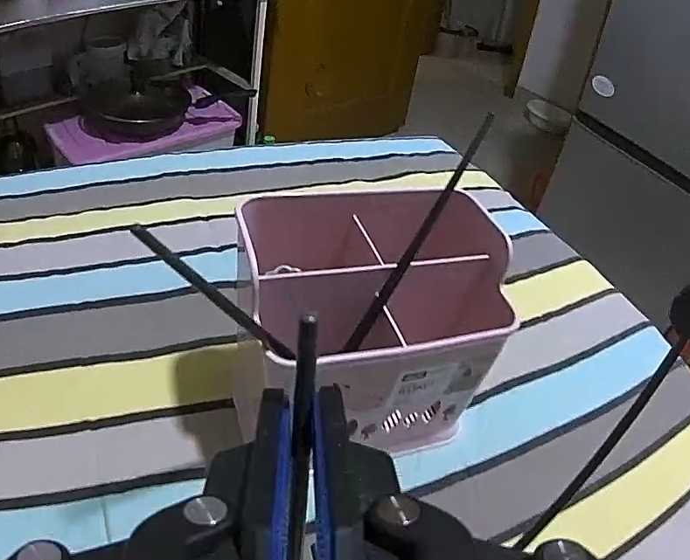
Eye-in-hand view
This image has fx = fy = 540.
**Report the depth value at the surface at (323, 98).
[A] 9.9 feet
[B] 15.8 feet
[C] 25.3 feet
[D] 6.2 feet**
[D] 6.2 feet

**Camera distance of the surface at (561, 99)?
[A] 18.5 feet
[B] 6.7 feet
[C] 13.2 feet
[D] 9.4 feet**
[D] 9.4 feet

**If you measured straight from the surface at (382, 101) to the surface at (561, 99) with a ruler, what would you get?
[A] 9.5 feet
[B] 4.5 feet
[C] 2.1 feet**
[B] 4.5 feet

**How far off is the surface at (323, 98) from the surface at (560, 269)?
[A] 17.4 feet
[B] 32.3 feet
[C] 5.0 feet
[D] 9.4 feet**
[C] 5.0 feet

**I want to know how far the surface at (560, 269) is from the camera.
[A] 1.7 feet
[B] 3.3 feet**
[A] 1.7 feet

